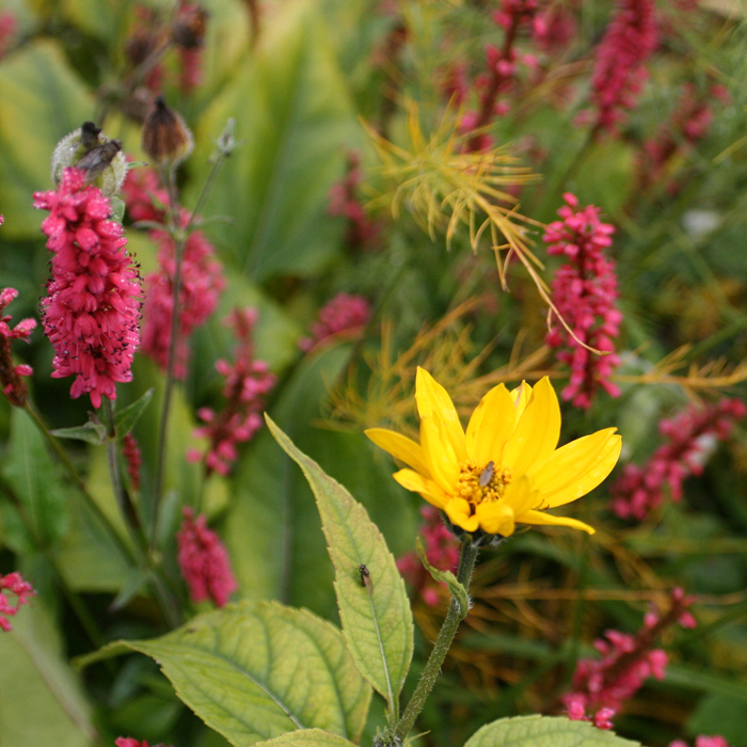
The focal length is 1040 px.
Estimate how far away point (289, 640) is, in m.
0.371
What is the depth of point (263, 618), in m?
0.376
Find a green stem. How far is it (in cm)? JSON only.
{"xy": [439, 646], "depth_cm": 29.6}
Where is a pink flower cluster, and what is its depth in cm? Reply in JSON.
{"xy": [90, 289], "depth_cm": 29.0}
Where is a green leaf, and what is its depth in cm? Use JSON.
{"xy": [354, 599], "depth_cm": 31.9}
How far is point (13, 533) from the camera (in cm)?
45.3
